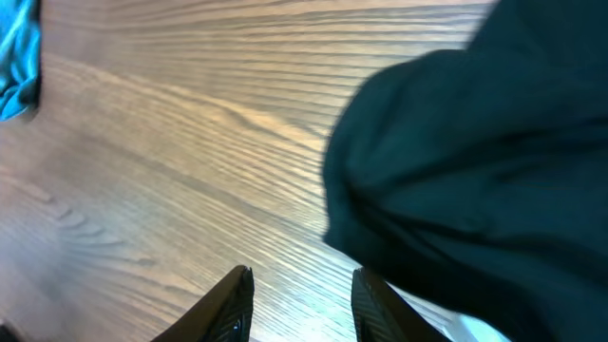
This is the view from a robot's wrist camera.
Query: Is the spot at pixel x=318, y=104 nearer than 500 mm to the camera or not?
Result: yes
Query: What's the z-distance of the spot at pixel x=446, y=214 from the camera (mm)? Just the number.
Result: 180
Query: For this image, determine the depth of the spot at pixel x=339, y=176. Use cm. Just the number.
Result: 20.7
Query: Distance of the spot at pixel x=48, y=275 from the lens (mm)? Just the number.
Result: 367
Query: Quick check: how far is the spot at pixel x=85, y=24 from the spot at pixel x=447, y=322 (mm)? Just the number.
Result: 443
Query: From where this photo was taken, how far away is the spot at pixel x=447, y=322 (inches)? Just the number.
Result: 7.4
